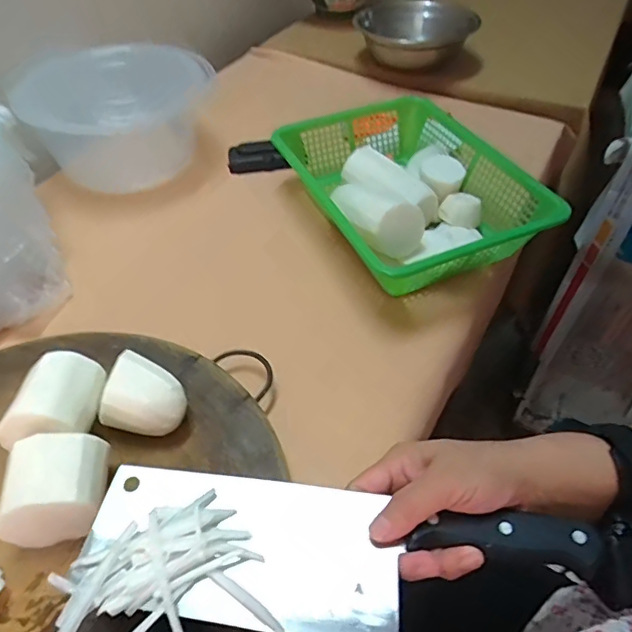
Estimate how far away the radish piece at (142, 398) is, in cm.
39.1
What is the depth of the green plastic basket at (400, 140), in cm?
62.0
